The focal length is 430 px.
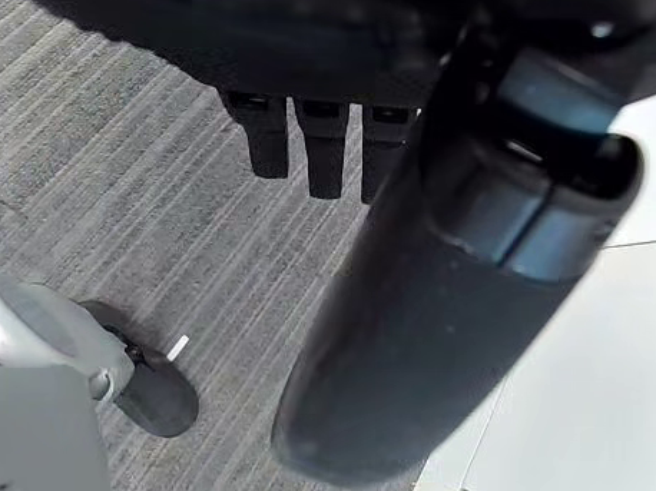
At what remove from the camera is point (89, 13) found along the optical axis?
0.06 metres

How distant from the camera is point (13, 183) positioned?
58.2cm

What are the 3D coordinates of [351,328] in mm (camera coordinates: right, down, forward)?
(4, 12, 64)

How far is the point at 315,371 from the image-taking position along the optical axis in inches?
2.88

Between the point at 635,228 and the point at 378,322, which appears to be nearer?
the point at 378,322

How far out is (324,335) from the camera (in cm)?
7.2

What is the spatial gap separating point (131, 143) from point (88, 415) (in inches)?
17.98

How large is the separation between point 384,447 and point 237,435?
62.0cm

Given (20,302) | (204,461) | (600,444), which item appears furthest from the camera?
(204,461)

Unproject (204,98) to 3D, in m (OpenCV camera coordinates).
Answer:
(-0.176, -0.215, 0.654)

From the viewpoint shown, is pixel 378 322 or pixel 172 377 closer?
pixel 378 322

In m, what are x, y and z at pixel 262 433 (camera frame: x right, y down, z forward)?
(-0.088, 0.262, 0.647)

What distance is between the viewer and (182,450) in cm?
61.5

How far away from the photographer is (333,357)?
6.9 centimetres

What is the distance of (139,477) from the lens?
23.55 inches

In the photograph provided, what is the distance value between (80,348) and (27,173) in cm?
35.1

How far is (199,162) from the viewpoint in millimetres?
647

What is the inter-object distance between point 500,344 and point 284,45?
51 mm

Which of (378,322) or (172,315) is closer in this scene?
(378,322)

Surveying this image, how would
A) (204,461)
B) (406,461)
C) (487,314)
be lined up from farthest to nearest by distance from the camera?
(204,461) → (406,461) → (487,314)

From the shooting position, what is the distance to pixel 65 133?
0.60 m

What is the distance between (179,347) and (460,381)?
1.999 feet

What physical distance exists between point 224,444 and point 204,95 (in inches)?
19.22
